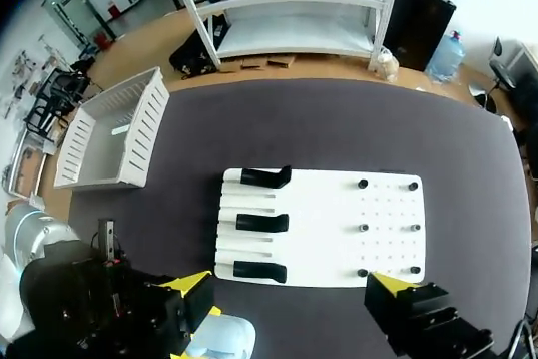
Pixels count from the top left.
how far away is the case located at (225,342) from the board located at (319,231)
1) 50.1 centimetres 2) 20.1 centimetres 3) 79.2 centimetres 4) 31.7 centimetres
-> 2)
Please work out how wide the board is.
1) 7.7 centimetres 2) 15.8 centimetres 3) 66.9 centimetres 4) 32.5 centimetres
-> 2)
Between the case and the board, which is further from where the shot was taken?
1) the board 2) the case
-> 1)
